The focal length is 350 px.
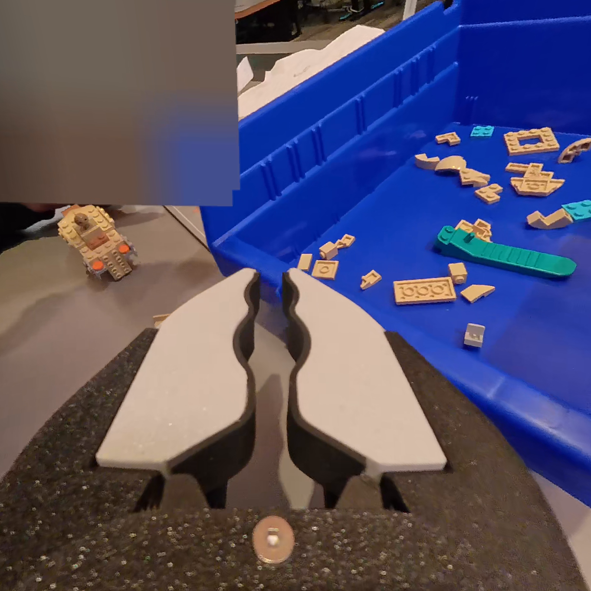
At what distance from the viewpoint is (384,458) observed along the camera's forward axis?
2.58 inches

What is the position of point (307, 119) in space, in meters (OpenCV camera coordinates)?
(0.007, -0.113, 0.227)

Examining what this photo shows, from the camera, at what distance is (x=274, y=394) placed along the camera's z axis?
192mm

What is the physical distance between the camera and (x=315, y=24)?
439.8 centimetres

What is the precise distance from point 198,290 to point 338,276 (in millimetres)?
106

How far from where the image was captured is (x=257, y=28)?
2604 mm

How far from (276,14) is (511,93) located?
2.92 m

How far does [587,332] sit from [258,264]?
165 millimetres

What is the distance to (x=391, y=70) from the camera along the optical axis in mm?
266

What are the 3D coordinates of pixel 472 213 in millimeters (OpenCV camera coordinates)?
(123, -57, 257)

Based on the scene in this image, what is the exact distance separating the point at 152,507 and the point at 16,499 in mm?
22

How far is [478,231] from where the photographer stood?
9.37 inches

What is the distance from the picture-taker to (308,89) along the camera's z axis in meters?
0.22

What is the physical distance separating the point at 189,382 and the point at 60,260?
34.1cm

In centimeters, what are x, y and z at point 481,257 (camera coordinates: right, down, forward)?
(11.1, -2.3, 22.0)

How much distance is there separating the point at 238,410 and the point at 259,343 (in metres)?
0.15

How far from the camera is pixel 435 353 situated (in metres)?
0.13

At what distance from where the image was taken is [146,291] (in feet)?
0.90
